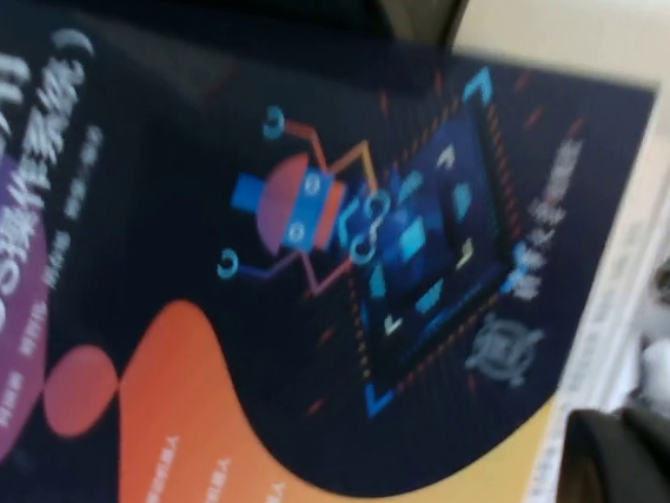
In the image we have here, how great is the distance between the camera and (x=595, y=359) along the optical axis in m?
0.182

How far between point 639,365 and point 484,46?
0.116m

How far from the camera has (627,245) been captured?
0.183 m

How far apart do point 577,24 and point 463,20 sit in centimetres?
3.8

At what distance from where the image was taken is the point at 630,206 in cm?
18.4

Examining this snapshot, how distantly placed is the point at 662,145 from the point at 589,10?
0.064 meters

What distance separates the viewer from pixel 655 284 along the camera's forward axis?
0.590 ft

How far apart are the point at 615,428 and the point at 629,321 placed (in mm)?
82

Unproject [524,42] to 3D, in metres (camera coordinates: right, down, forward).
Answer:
(0.061, -0.067, 0.231)

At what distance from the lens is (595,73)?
8.72 inches

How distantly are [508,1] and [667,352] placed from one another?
0.123m

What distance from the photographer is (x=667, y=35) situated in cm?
21.5

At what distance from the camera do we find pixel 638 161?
0.183 meters

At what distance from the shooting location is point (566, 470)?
0.115 meters

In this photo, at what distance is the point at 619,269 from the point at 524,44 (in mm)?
87

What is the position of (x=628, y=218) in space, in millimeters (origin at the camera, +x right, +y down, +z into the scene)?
(75, -8, 184)

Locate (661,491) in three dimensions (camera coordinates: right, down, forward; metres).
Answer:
(0.040, 0.030, 0.088)

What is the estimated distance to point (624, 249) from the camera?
0.183m
